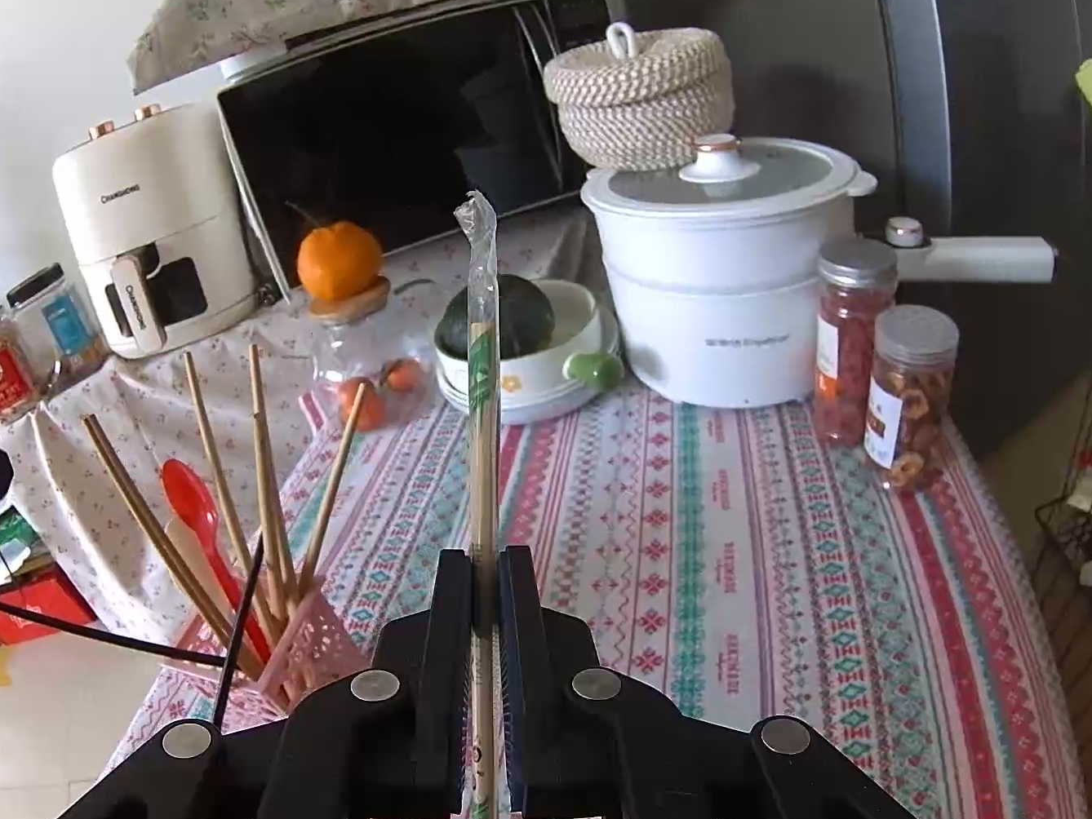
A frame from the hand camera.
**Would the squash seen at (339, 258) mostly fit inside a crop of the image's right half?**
no

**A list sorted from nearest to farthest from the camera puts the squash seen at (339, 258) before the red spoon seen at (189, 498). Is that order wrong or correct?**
wrong

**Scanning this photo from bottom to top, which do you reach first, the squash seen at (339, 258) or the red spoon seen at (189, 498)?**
the red spoon

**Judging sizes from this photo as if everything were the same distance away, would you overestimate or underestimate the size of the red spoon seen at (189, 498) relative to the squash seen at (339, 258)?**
overestimate

